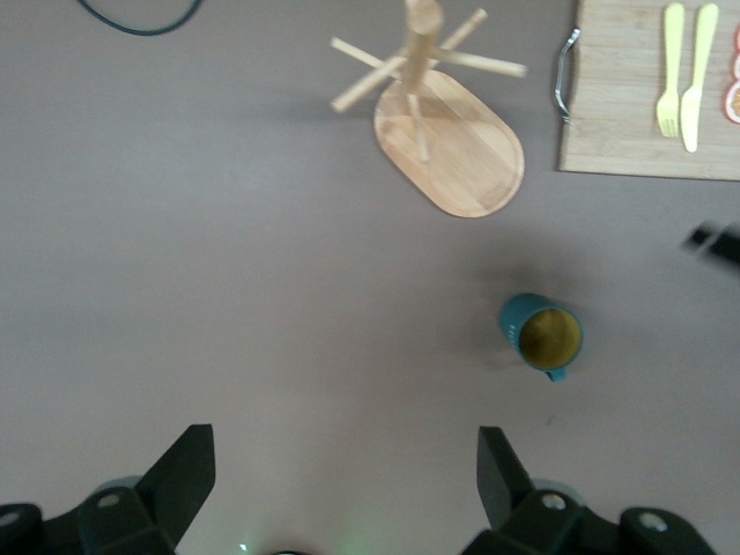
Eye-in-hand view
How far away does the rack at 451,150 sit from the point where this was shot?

0.595m

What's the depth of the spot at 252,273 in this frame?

0.638m

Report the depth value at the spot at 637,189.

0.605m

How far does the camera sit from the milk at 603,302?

I don't see the milk anywhere in the frame.

